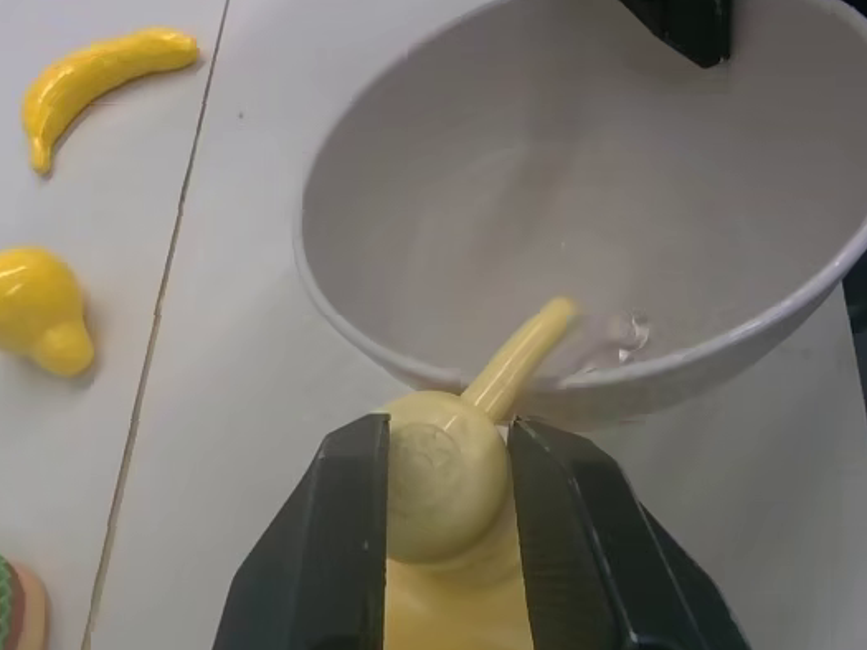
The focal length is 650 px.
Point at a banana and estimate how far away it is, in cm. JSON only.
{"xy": [101, 71], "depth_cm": 42.3}
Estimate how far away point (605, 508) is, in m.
0.07
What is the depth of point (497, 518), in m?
0.10
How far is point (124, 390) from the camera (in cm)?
32.4
